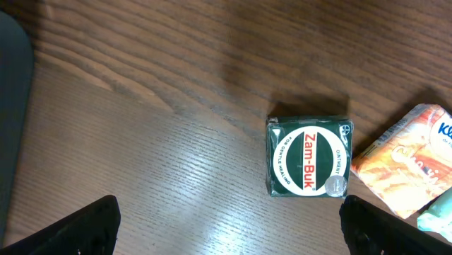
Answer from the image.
Prompt: Quick one: fingertip distance to the green Zam-Buk tin at (308, 140)?
Response: 4.0 in

Prompt: Is the orange packet at (402, 166) further left than the gripper is? Reply YES or NO.
Response: NO

Prompt: How much farther forward along the approach axis is the orange packet at (402, 166) than the fingertips?
Response: 2.6 in

